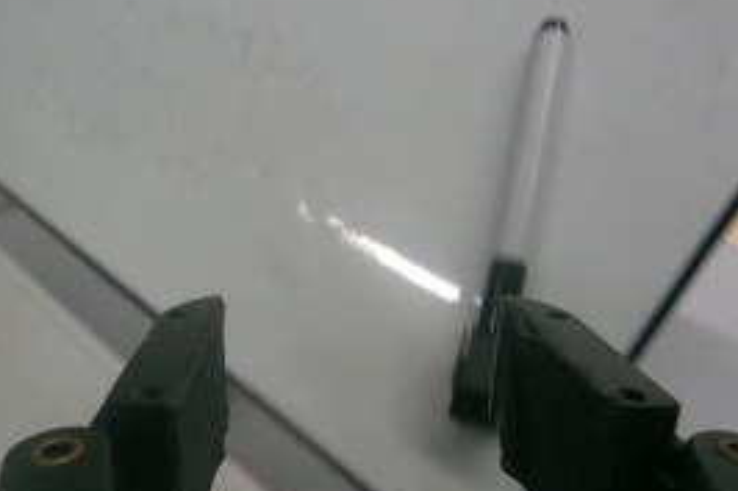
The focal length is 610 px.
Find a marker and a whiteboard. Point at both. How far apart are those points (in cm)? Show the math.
Marker: at (473, 378), depth ≈ 16.7 cm
Whiteboard: at (245, 128), depth ≈ 22.3 cm
Difference in the image plane ≈ 11.0 cm
Depth difference = 22.3 - 16.7 = 5.6 cm
Straight-line distance = sqrt(difference in the image plane^2 + depth difference^2) = sqrt(11.0^2 + 5.6^2) = 12.3 cm
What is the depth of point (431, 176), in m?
0.189
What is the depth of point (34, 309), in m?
0.257
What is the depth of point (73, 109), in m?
0.263
